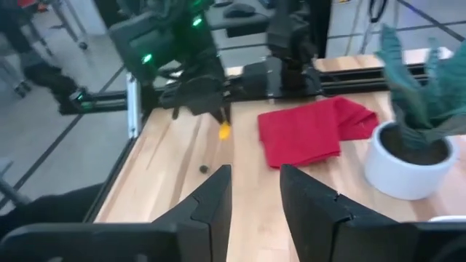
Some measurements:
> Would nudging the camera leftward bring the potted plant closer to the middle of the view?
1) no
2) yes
1
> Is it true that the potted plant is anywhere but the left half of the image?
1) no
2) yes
2
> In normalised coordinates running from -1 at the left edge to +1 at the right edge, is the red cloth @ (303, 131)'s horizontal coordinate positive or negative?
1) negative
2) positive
2
